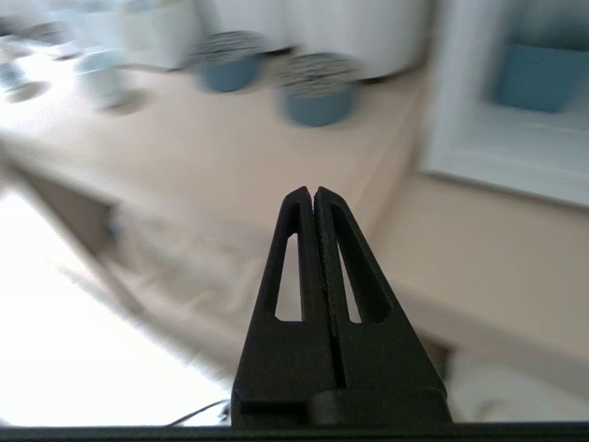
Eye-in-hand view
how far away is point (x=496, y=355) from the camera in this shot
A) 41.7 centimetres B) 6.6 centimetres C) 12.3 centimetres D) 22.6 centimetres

A) 41.7 centimetres

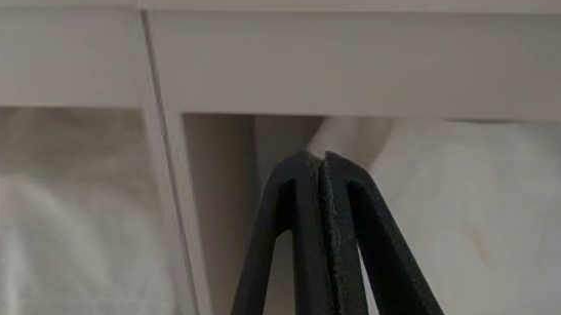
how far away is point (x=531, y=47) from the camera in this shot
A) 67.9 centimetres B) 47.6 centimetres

B) 47.6 centimetres

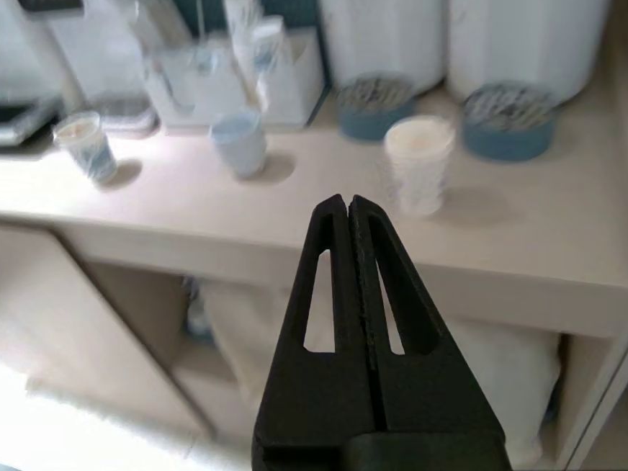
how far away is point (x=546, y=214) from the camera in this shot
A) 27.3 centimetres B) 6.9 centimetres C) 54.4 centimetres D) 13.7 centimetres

C) 54.4 centimetres

